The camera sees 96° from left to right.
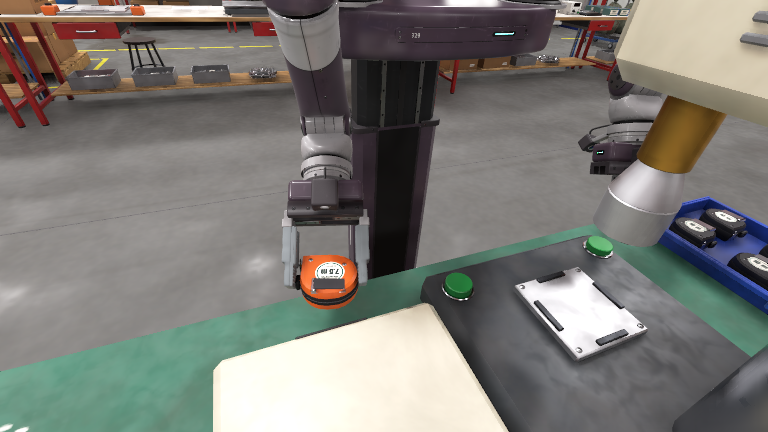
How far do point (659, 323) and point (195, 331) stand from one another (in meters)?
0.661

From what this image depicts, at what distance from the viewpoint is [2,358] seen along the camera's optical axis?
1.280 metres

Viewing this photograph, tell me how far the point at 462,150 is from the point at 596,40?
690.0cm

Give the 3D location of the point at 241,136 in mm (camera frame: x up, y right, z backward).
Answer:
(666, -1194, -2900)

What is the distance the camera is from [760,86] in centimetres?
22.1

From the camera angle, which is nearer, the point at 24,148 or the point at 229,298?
the point at 229,298

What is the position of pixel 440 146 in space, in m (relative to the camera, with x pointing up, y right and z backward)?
(0.586, 0.477, -2.919)

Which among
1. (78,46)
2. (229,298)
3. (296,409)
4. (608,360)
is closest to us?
(296,409)

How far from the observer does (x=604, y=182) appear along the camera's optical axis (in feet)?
8.368

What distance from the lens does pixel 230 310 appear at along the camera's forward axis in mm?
1496

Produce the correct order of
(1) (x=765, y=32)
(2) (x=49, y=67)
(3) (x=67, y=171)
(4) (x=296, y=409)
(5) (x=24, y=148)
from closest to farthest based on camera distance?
(1) (x=765, y=32)
(4) (x=296, y=409)
(3) (x=67, y=171)
(5) (x=24, y=148)
(2) (x=49, y=67)

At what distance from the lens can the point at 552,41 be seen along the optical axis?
7334mm

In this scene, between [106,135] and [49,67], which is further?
[49,67]

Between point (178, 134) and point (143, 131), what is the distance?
0.304 metres

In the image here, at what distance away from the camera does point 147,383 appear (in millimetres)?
443

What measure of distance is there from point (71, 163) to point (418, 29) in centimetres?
293.0

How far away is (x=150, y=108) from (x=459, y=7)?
369.0cm

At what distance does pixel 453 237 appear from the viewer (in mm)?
1962

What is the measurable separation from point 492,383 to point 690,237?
58.1cm

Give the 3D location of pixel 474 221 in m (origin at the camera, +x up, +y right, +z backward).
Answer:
(-0.033, 0.547, -2.092)

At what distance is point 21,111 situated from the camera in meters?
3.109

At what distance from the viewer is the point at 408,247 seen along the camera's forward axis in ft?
3.919

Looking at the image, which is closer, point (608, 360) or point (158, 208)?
point (608, 360)
